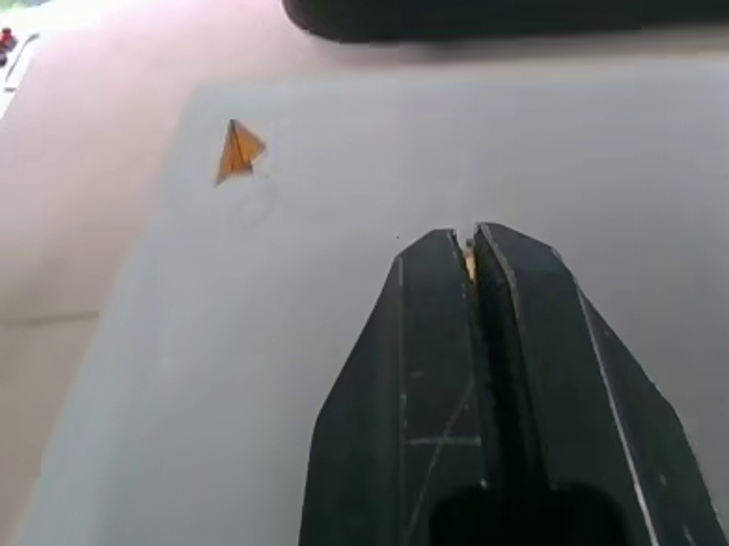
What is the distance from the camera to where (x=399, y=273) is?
8.3cm

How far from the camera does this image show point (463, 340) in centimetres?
7.0

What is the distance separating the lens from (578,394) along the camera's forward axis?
6.4cm

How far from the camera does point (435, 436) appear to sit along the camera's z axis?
0.202ft

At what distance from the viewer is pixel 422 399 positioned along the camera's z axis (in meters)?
0.064

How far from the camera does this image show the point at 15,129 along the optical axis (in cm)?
32.5

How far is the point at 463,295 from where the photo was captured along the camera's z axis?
7.6 cm
